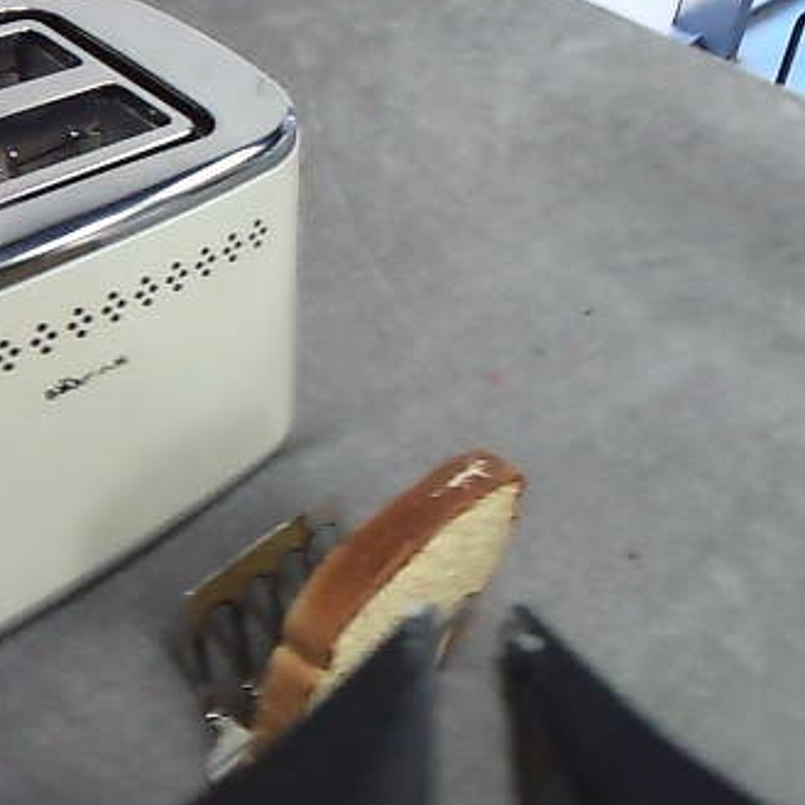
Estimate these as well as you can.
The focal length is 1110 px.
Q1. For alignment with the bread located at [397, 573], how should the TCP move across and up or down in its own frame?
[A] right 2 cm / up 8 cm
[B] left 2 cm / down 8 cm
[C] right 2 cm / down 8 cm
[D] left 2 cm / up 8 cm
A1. B

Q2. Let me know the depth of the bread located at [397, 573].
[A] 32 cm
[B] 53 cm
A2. A

